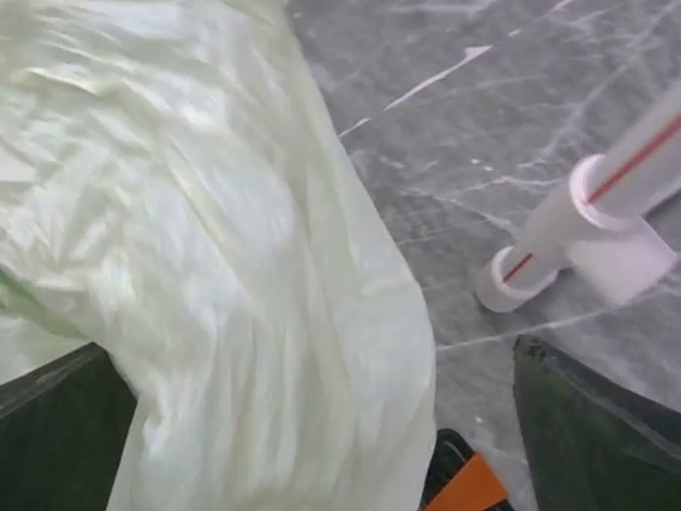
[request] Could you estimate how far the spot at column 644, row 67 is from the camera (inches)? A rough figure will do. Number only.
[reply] 20
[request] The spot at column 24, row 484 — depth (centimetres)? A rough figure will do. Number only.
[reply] 10
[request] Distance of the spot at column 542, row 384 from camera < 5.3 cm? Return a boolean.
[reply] false
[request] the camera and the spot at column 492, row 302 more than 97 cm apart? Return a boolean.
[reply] false
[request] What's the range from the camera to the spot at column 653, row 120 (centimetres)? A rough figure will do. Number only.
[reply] 21
